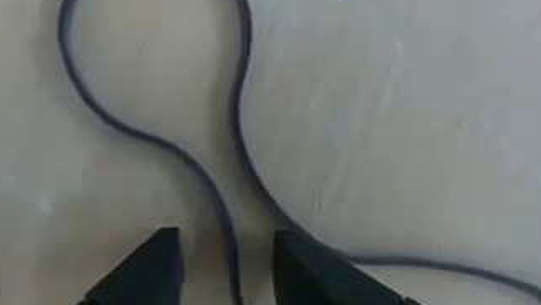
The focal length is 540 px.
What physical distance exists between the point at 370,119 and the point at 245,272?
0.037 m

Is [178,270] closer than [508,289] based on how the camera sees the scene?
Yes

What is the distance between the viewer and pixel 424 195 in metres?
0.109

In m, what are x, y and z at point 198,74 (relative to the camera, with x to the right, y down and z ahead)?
(-0.013, -0.014, 0.099)

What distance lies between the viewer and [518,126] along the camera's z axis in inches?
4.42

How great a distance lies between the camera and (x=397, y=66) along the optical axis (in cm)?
10.7

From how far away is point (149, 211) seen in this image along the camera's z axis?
0.098 meters

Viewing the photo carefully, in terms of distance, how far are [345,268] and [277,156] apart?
2.5 centimetres

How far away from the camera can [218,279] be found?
10.1 centimetres

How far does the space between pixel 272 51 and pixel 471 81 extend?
38 mm

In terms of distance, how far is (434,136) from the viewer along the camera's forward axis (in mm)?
109

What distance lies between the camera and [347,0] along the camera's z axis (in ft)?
0.343

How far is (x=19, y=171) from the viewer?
0.306ft

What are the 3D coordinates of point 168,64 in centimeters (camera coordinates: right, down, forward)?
(-1.9, -1.6, 9.8)

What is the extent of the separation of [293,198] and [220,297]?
0.023 m
